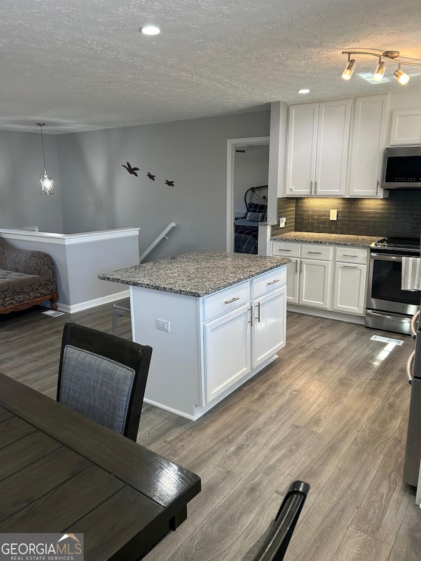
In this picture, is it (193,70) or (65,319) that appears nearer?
(193,70)

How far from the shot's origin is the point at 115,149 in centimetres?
687

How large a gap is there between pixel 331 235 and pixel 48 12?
146 inches

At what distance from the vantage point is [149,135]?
6.40 m

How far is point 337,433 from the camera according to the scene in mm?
2576

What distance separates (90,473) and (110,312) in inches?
162

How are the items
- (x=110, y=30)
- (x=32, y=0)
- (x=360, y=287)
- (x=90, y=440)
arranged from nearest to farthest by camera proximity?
(x=90, y=440), (x=32, y=0), (x=110, y=30), (x=360, y=287)

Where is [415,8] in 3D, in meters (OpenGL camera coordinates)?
(1.07, 1.42, -2.15)

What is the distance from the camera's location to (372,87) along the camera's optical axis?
13.0 feet

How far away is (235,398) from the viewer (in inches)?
119

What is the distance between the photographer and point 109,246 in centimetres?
545

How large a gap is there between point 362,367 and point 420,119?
8.15 ft

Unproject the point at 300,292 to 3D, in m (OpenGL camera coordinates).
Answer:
(1.05, -0.14, -4.83)

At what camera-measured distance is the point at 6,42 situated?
261cm

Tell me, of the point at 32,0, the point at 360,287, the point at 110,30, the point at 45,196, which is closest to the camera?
the point at 32,0

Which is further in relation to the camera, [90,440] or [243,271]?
[243,271]

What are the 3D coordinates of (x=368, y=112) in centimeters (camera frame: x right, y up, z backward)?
(162, 173, -425)

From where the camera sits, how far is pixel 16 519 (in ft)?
3.04

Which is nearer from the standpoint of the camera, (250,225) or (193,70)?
(193,70)

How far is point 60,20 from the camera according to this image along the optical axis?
2275 millimetres

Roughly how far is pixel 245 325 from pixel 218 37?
6.24 ft

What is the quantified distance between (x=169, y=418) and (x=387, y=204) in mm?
3449

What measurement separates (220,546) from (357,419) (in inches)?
53.1
